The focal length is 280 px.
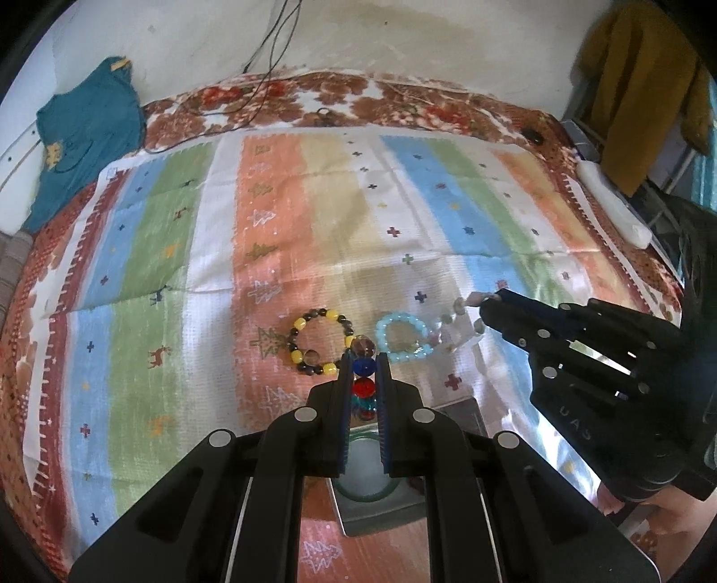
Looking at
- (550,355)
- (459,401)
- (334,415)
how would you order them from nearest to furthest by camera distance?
1. (334,415)
2. (550,355)
3. (459,401)

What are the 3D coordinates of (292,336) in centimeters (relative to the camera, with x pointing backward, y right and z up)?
(-30.0, -7.9, -4.6)

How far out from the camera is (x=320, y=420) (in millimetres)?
76

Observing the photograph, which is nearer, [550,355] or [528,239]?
[550,355]

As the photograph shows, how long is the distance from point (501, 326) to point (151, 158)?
74.2 cm

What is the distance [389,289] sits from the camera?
0.350m

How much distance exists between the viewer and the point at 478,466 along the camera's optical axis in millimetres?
61

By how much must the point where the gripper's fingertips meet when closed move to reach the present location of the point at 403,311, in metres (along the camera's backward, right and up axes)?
(-0.207, 0.050, 0.015)

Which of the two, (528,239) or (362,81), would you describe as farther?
(362,81)

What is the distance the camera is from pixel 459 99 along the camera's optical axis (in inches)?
29.08

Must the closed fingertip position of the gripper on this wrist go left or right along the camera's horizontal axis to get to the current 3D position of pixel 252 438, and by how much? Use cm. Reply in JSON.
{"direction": "left", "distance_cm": 3.3}

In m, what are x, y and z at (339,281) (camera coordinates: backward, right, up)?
(-0.346, -0.031, 0.018)

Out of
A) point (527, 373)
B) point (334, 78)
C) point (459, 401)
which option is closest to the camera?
point (459, 401)

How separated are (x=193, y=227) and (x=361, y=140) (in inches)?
16.18

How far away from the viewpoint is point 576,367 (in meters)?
0.091

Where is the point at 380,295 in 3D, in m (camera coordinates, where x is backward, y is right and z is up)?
(-0.344, 0.022, 0.000)

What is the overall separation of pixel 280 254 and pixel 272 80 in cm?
69.6

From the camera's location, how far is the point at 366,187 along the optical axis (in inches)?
17.94

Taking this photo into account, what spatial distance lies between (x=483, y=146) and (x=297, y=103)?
21.48 inches

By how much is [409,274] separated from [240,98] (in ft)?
2.372

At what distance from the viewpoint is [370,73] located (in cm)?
69.5

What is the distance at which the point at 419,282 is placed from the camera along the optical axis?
36.0 centimetres

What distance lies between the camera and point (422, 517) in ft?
0.524

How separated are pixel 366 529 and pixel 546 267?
49.3 cm

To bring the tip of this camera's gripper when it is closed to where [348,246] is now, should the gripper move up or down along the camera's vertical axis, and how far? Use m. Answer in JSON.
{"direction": "up", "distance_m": 0.103}

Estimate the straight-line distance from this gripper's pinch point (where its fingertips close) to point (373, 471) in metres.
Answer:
0.169

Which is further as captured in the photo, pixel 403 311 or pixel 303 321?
pixel 403 311
